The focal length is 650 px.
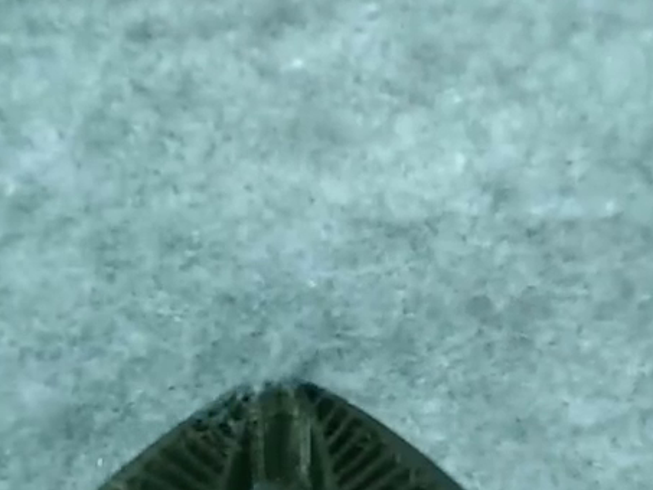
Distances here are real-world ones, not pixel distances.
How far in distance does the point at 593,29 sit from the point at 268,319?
74 millimetres

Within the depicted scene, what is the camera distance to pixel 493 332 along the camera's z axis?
0.373ft

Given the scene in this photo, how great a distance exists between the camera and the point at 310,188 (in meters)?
0.114

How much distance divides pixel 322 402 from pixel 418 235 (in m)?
0.033

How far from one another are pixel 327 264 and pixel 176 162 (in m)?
0.032

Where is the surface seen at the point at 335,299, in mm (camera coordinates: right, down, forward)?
(2, 10, 114)

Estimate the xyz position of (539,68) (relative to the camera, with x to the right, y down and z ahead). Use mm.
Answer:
(36, -30, 111)

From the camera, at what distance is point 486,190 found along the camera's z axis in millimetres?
112

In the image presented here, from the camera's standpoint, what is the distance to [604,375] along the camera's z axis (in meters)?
0.114

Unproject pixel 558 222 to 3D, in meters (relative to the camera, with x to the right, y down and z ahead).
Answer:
(0.040, -0.004, 0.112)

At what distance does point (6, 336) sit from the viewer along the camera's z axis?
4.66 inches

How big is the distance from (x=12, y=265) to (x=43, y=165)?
1.9 cm

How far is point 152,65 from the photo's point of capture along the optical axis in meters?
0.116

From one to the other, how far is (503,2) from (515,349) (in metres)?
0.060

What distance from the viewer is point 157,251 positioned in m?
0.116

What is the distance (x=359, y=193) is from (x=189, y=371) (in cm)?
4.4

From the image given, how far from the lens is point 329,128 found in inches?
4.48

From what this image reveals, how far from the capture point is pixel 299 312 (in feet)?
0.376
